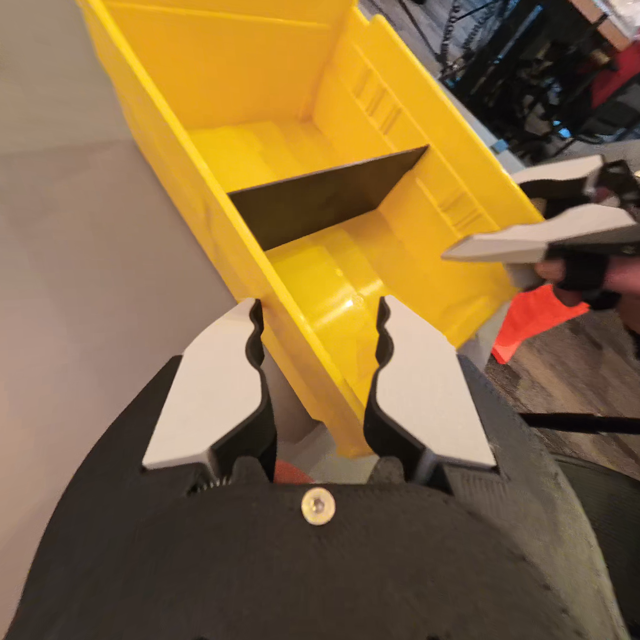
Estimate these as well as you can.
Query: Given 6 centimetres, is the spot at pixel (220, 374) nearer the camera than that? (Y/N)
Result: N
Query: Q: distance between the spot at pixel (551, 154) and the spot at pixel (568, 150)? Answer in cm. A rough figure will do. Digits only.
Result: 48
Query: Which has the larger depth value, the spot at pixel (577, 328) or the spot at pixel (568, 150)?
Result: spot at pixel (568, 150)
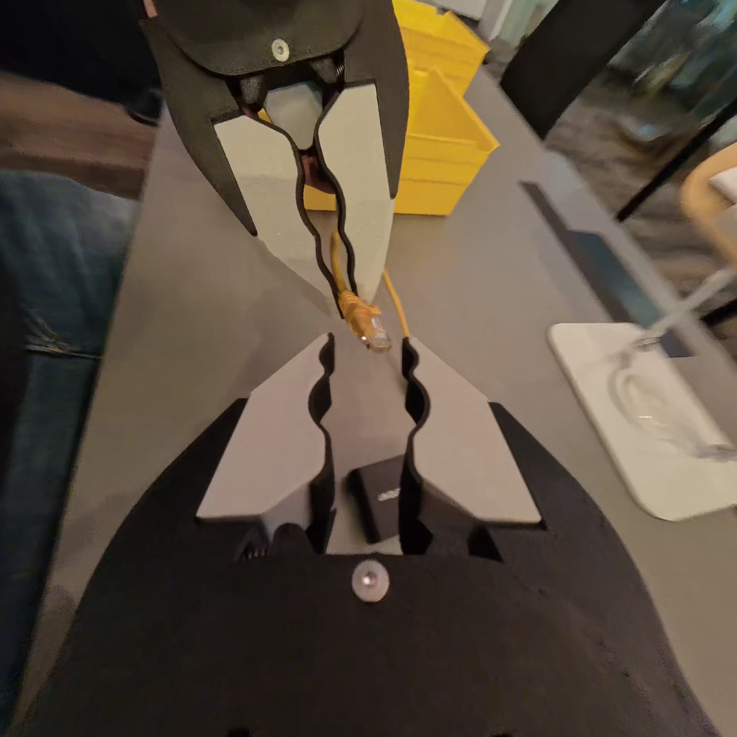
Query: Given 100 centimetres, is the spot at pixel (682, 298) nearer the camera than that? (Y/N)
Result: N
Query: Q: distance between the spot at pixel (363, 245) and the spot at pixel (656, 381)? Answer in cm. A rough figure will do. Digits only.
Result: 43
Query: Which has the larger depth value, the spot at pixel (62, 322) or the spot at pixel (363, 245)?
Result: spot at pixel (62, 322)
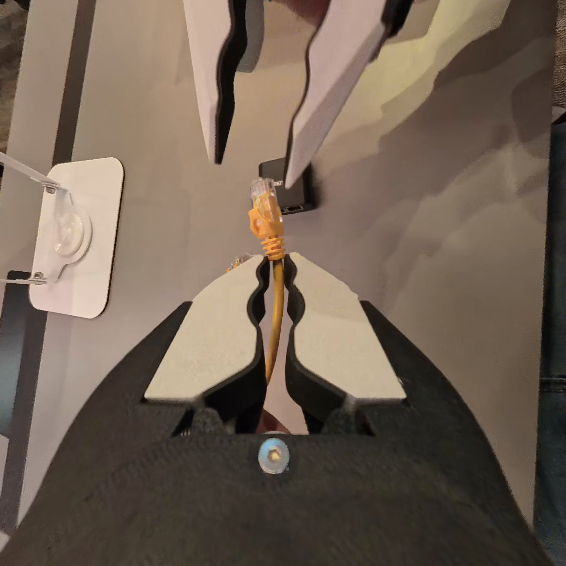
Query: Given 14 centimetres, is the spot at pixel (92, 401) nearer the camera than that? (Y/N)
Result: Y
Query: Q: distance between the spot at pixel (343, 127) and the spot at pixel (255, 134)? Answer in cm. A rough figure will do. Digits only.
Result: 10
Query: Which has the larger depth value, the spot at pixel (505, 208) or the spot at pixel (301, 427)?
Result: spot at pixel (301, 427)
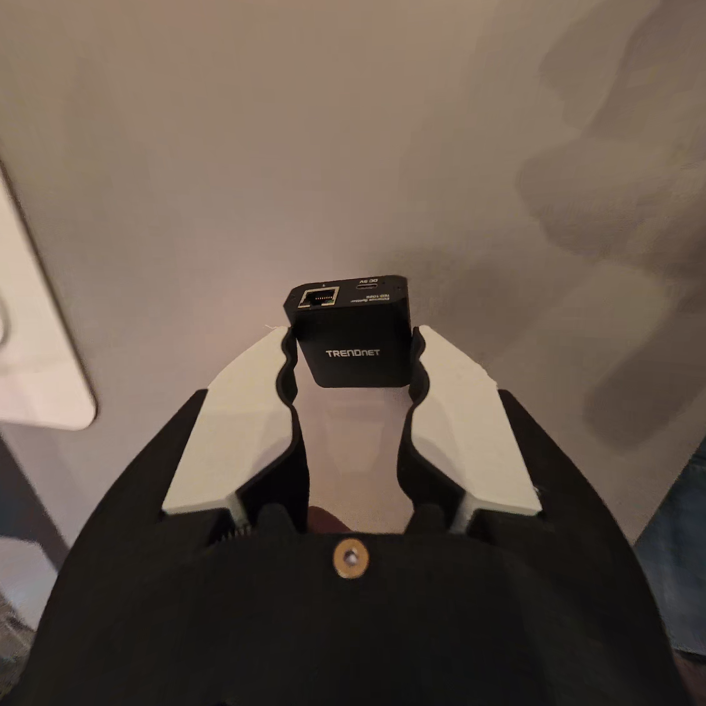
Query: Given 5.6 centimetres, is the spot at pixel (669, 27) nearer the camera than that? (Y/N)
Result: N
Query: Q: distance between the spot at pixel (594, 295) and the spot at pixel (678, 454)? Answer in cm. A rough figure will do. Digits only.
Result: 13
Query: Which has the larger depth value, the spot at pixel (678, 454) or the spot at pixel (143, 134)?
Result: spot at pixel (678, 454)
